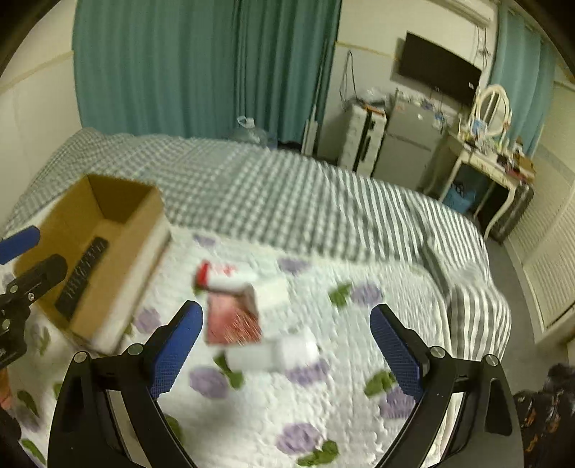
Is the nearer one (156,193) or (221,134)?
(156,193)

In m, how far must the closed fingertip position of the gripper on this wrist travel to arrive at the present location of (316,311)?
0.16

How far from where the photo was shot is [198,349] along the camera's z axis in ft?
0.76

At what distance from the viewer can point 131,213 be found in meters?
0.30

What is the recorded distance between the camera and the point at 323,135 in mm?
1944

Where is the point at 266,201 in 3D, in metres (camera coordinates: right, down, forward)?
(-0.037, -0.069, 0.379)

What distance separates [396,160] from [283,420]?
1780 mm

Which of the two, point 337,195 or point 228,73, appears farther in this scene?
point 228,73

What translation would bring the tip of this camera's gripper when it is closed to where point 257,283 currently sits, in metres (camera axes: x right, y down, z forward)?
(-0.037, 0.013, 0.132)

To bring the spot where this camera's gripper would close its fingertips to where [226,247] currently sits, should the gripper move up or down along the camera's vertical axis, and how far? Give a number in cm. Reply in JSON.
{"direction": "up", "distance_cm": 2.8}

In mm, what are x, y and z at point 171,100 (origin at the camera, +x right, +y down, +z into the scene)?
(-794, -970, 1146)

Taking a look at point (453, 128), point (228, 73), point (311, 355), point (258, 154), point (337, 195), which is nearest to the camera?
point (311, 355)

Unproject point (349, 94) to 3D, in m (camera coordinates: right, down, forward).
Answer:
(0.543, -1.278, 1.571)

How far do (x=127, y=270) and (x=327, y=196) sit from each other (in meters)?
0.35

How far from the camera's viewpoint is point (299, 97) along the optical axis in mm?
1772

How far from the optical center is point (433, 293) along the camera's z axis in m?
0.24

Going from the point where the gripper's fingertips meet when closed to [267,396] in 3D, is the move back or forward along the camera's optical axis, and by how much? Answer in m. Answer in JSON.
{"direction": "forward", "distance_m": 0.072}

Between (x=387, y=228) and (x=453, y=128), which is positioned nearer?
(x=387, y=228)

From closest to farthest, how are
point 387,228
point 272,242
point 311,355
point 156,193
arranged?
point 311,355
point 156,193
point 272,242
point 387,228

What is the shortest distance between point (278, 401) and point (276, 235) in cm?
23.6

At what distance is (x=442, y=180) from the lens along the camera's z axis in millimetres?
1579

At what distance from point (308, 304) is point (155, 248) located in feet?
0.75

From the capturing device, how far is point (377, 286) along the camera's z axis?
28.9 centimetres

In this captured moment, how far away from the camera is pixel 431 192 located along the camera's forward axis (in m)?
1.75

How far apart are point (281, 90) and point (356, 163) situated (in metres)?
1.02

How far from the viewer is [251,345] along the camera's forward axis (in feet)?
0.74

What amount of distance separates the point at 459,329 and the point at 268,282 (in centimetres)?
24.2
